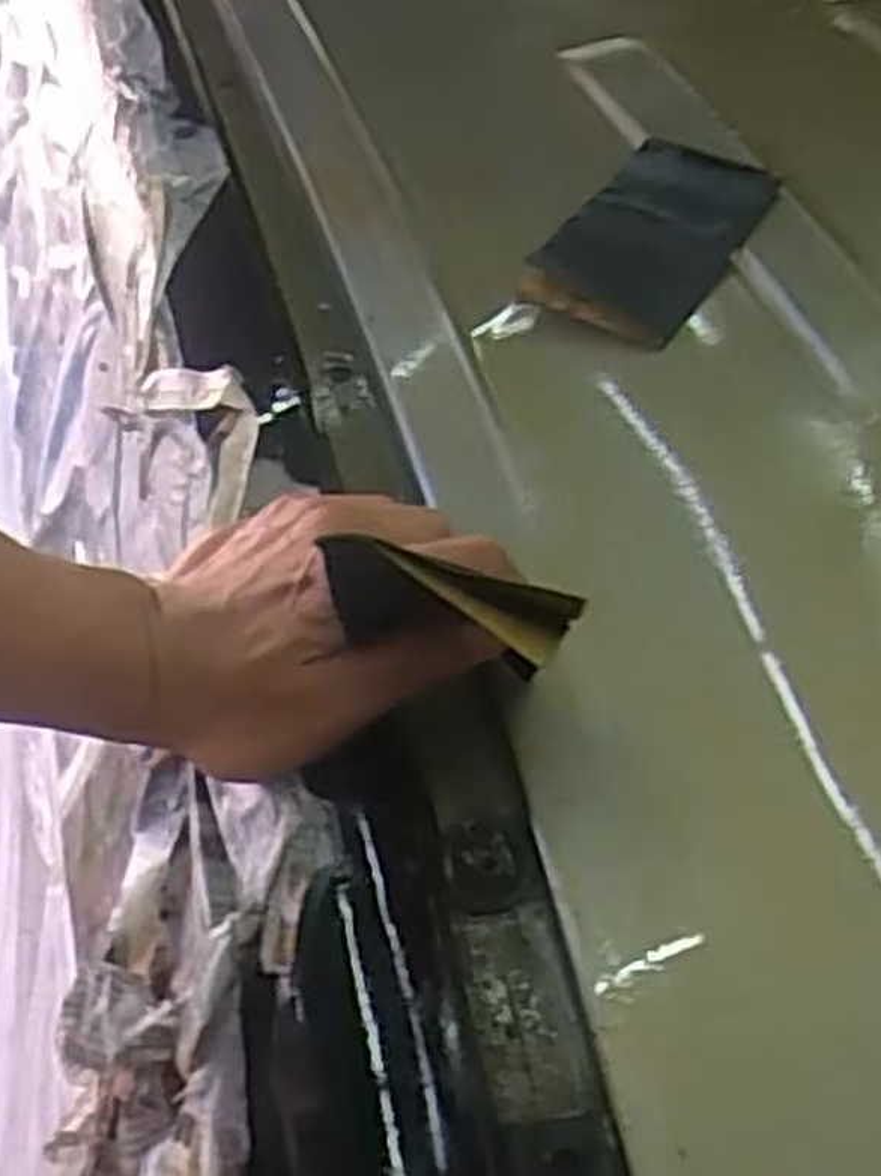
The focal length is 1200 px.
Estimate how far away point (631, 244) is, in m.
0.512
